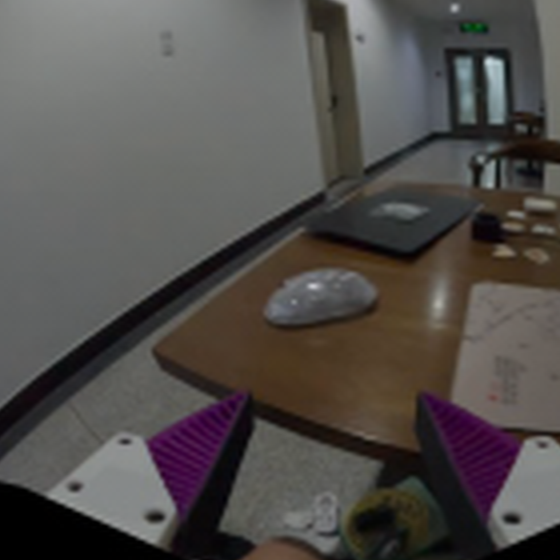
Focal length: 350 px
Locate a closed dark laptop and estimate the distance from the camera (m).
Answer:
<394, 226>, 0.52 m
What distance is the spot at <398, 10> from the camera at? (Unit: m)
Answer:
In this image, the depth of the spot at <398, 10> is roughly 4.01 m.
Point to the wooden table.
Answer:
<406, 366>
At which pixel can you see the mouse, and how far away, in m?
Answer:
<322, 298>, 0.36 m
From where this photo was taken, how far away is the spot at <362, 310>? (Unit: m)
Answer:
The estimated depth of the spot at <362, 310> from the camera is 0.35 m.
